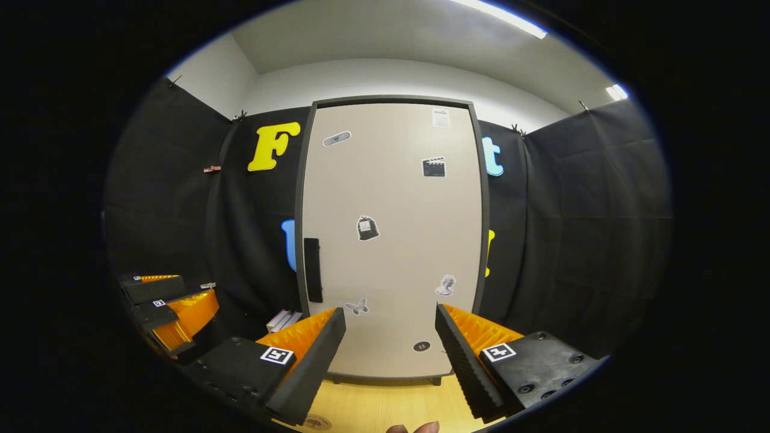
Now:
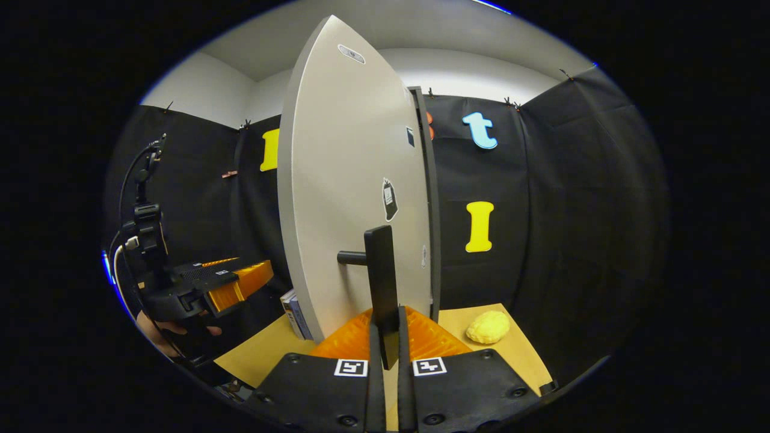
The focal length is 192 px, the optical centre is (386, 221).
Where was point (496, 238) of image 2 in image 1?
[493, 264]
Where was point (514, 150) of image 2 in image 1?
[516, 178]
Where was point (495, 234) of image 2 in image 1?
[492, 261]
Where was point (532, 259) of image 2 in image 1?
[523, 284]
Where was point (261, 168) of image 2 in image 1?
[249, 167]
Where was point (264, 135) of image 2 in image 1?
[259, 130]
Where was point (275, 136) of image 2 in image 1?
[274, 136]
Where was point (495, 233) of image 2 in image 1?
[493, 260]
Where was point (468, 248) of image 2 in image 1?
hidden
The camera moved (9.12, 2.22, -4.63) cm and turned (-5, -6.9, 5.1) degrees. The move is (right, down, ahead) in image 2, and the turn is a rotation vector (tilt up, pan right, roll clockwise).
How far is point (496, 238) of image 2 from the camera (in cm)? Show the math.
Same point in image 1: (493, 264)
Lens distortion: too large to triangulate
Depth by eye ≈ 79.0 cm
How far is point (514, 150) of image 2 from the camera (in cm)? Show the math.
Same point in image 1: (516, 178)
Lens distortion: too large to triangulate
Depth by eye ≈ 73.8 cm
